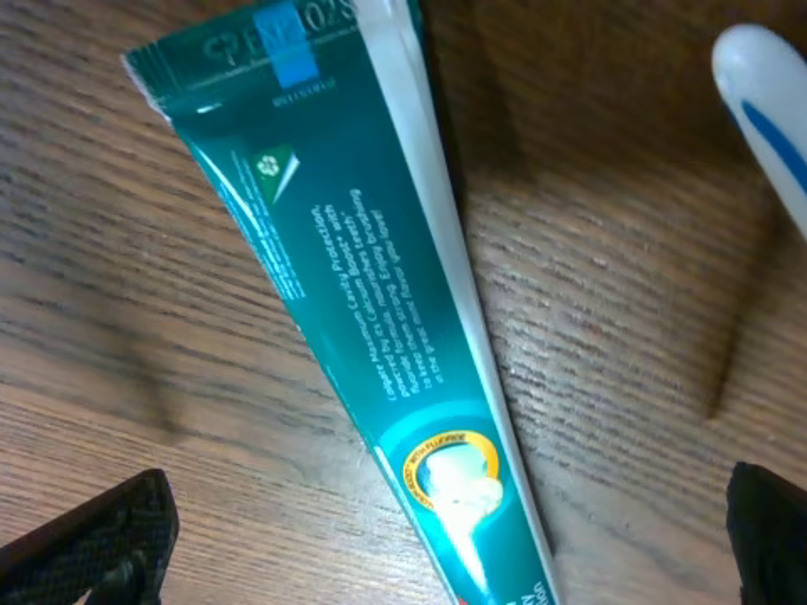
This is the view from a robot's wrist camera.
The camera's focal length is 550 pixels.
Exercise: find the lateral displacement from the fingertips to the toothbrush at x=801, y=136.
47 millimetres right

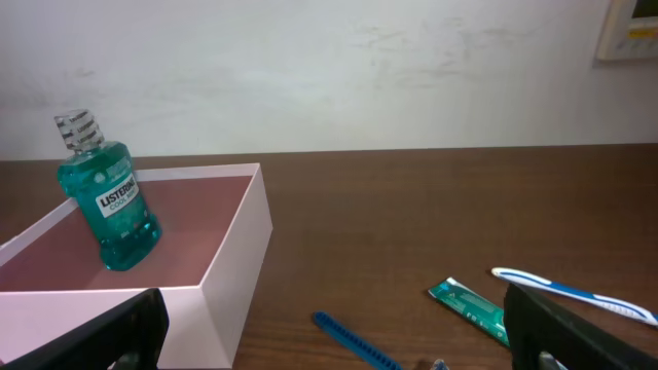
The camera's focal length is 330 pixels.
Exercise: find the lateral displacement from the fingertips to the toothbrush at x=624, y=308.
247 millimetres right

